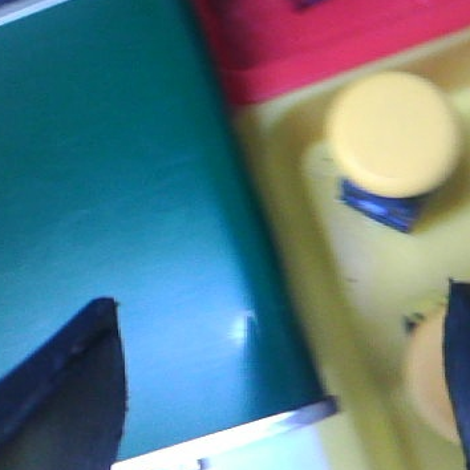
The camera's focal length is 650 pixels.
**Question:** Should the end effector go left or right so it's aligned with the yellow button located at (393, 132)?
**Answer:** right

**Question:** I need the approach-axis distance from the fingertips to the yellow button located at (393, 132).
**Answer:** 8.5 centimetres

